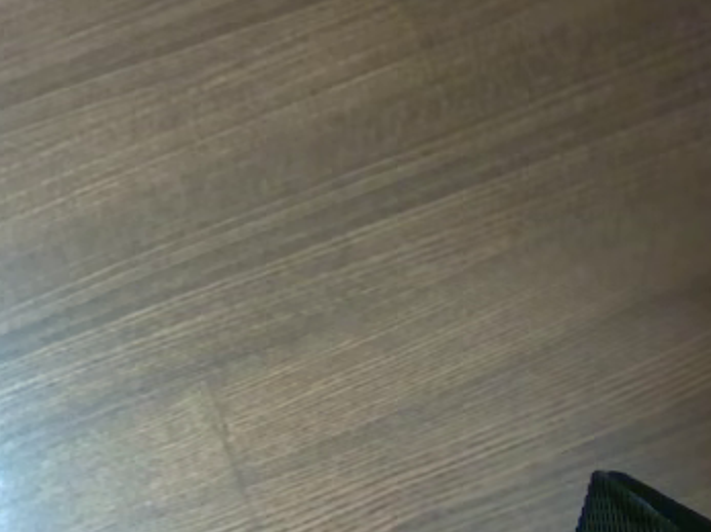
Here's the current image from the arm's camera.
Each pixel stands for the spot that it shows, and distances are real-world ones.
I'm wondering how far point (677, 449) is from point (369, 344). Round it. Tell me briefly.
I get 0.15 m.

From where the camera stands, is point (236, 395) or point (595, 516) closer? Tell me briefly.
Going with point (595, 516).

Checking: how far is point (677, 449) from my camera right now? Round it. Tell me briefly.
It's roughly 0.34 m from the lens.

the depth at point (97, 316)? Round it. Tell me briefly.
About 0.32 m.

